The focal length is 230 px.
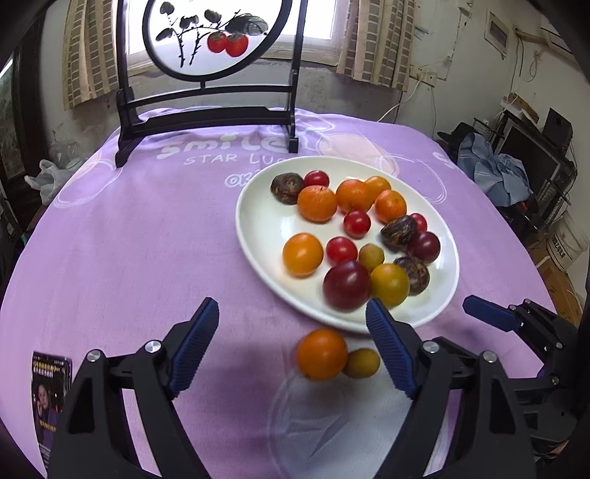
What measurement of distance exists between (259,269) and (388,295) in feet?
0.348

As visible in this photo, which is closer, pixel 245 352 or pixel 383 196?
pixel 245 352

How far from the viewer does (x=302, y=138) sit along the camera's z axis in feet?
1.369

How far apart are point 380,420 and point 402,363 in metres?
0.116

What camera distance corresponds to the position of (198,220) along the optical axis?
247mm

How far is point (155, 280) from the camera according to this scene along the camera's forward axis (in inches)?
7.46

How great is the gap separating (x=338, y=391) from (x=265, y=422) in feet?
0.199

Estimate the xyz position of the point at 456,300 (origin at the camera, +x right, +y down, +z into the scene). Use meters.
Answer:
(0.192, 0.067, 0.207)

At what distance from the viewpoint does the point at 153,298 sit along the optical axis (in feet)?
0.583

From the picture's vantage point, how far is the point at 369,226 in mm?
236

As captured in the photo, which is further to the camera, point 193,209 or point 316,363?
point 193,209

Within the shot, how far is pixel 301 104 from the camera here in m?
0.936

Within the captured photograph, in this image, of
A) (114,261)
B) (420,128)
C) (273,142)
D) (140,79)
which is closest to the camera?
(114,261)

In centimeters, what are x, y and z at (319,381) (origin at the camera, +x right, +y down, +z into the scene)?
(2.2, 10.8, 15.1)

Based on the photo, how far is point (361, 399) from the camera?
0.463 feet

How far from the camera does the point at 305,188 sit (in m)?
0.246

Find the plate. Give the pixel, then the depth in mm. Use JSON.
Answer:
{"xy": [258, 236], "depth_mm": 223}

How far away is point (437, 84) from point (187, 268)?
1.418 metres
